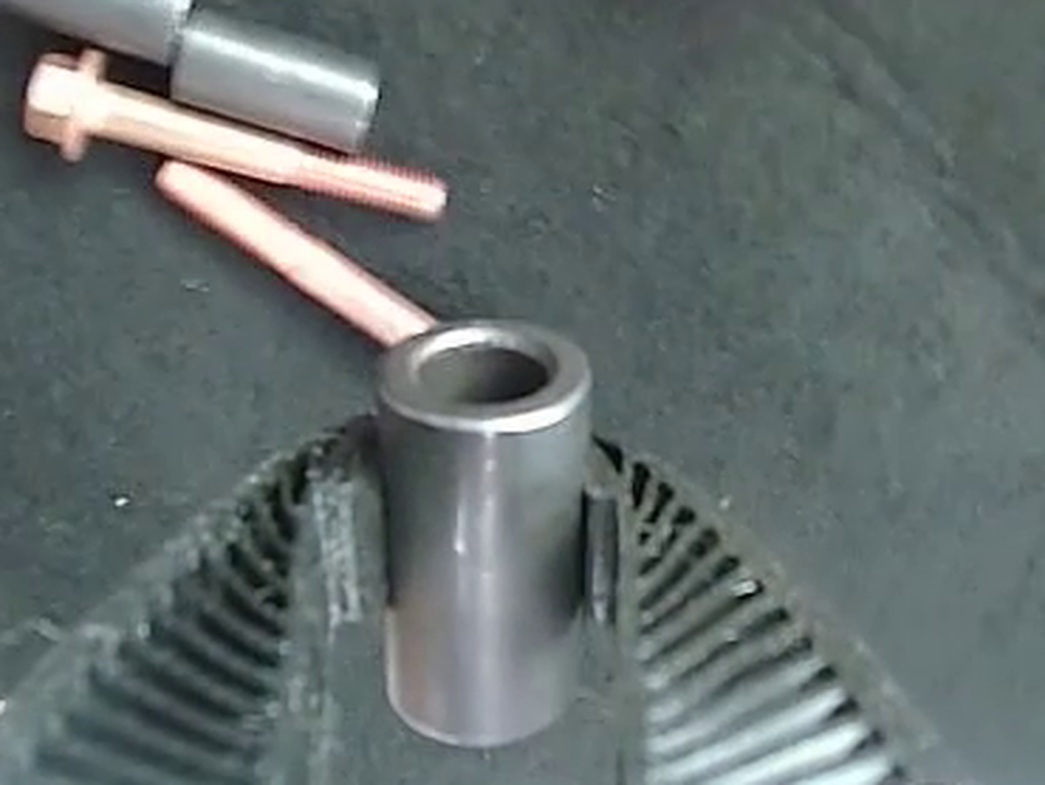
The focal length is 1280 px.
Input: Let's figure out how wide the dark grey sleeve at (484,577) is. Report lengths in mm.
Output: 18 mm.
